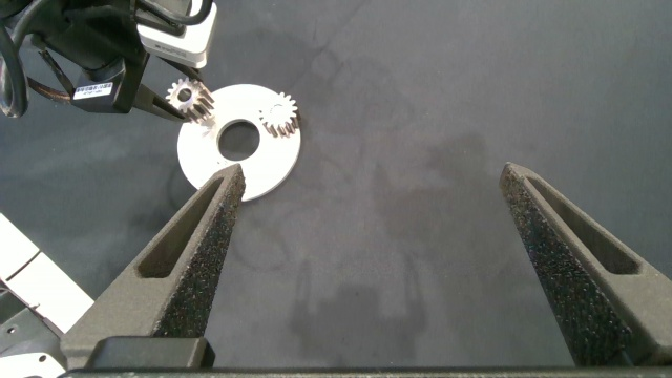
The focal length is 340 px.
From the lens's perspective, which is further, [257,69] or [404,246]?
[257,69]

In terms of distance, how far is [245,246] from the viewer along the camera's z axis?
14.09 inches

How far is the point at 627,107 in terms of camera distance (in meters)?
0.371

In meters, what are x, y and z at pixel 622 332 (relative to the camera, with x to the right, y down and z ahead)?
(0.057, 0.029, 0.068)

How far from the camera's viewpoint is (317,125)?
0.387 m

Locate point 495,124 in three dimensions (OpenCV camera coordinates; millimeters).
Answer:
(170, -72, 375)

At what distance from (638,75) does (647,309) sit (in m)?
0.443

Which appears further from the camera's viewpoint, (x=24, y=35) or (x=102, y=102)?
(x=102, y=102)

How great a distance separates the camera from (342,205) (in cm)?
36.3

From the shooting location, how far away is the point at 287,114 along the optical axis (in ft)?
1.204

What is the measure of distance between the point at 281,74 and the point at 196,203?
0.339 m

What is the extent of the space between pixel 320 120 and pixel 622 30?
0.367 m

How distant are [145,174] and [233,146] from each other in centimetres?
10.5

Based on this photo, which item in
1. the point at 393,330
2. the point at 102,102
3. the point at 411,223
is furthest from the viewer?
the point at 411,223

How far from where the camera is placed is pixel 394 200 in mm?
361

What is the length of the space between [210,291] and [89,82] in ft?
0.823

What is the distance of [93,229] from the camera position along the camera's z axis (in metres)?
0.373

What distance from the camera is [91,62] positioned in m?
0.246

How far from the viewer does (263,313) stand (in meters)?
0.340

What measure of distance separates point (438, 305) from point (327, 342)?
0.376 ft

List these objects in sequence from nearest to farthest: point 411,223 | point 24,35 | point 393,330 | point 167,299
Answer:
1. point 167,299
2. point 24,35
3. point 393,330
4. point 411,223

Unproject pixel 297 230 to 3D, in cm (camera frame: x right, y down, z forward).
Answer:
(-4.5, 4.3, 35.9)

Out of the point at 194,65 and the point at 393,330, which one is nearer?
the point at 194,65
